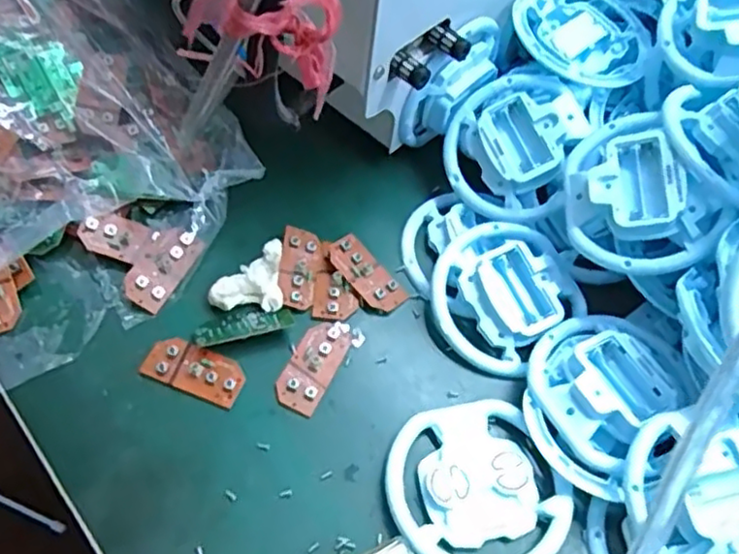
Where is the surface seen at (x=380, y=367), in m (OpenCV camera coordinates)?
(0.007, 0.058, 0.430)

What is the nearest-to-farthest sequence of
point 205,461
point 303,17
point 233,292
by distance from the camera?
point 303,17, point 205,461, point 233,292

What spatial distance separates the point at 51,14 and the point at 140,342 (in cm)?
24.2

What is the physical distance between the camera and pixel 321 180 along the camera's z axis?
1.613ft

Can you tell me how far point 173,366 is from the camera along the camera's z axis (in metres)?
0.413

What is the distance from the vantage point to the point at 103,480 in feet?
1.231

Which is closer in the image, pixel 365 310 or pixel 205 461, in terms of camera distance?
pixel 205 461

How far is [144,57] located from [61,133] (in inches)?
3.20

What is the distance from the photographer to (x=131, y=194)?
45.3 centimetres

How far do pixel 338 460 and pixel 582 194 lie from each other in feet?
0.722

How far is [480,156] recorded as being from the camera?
0.472 m

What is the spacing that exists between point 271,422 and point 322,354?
0.053 m

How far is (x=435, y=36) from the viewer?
0.443 m

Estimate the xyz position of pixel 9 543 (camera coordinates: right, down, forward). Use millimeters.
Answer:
(-339, 252, 639)

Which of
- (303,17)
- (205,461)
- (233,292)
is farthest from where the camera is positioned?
(233,292)

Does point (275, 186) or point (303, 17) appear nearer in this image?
point (303, 17)

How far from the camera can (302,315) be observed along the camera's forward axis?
0.442m

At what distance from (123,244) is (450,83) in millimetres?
248

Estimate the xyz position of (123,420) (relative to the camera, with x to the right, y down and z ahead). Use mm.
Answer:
(-143, 84, 395)

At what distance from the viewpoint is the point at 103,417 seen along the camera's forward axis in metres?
0.394

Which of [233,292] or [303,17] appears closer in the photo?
[303,17]

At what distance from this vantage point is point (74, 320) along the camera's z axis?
425 millimetres

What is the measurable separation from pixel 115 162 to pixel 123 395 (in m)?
0.156
